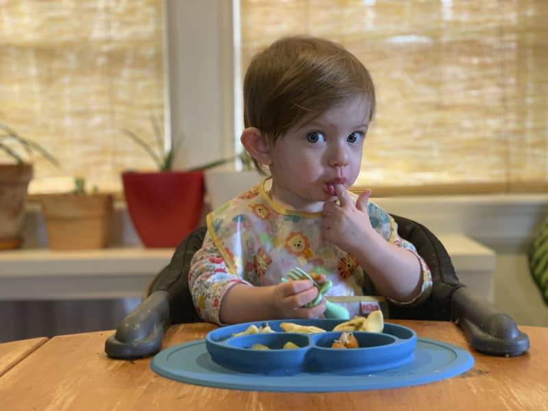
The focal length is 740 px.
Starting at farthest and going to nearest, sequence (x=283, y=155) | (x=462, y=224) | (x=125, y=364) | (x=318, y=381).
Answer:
(x=462, y=224) → (x=283, y=155) → (x=125, y=364) → (x=318, y=381)

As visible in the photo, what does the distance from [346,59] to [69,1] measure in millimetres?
1511

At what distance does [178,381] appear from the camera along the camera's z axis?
0.72 metres

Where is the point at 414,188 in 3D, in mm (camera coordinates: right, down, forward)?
(420, -50, 2221)

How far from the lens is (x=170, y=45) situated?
2.30 metres

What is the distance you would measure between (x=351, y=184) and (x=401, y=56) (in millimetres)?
1273

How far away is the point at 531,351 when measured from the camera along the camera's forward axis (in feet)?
2.72

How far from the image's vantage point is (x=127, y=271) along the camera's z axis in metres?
2.04

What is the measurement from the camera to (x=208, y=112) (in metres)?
2.29

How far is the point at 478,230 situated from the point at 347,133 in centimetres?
127

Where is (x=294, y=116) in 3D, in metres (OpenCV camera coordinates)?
(0.03, -0.13, 1.05)

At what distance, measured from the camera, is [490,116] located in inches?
88.3

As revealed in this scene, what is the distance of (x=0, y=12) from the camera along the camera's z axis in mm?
2334

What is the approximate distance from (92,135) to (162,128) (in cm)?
23

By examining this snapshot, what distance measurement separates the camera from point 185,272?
3.94 feet

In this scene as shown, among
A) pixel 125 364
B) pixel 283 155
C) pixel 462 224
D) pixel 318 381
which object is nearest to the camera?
pixel 318 381

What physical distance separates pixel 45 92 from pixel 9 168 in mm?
328

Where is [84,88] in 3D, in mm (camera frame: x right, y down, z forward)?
(-599, -370, 2357)

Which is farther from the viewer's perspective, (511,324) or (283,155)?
(283,155)

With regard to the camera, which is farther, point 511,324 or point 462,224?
point 462,224

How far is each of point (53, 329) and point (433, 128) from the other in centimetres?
134

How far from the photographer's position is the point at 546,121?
7.34 ft

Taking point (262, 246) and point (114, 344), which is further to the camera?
point (262, 246)
